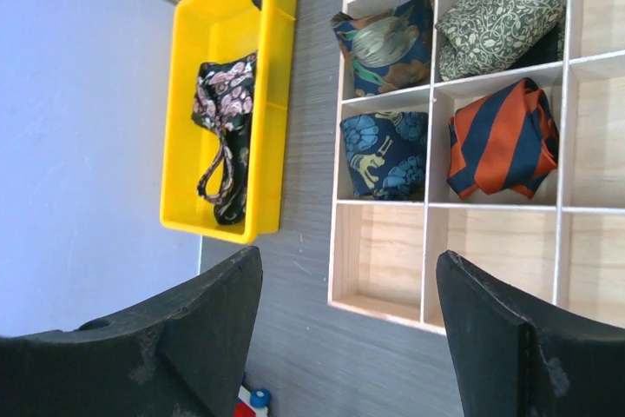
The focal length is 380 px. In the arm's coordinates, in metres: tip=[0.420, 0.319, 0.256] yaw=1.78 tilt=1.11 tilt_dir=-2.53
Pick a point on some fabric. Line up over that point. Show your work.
Fabric: at (504, 136)
Spot straight below the gripper: (515, 254)
Error right in the picture ≈ 0.013 m (measured parallel to the ground, though from here the point appears left of the landing spot)
Error up in the picture ≈ 0.090 m
Picture right, in the arm's axes = (cos(yaw), sin(yaw)) = (cos(1.78), sin(1.78)) = (-0.208, 0.978)
Picture up, in the arm's axes = (-sin(yaw), cos(yaw)) = (-0.978, -0.208)
Move = error right × picture right + error up × picture up = 0.013 × (-0.208, 0.978) + 0.090 × (-0.978, -0.208) = (-0.091, -0.006) m
Target = tip + move = (0.420, 0.319) + (-0.091, -0.006) = (0.329, 0.313) m
Distance to move = √((-0.091)² + (-0.006)²) = 0.091 m
Lined up before the move (within 0.02 m)? 0.091 ≥ 0.02, so no
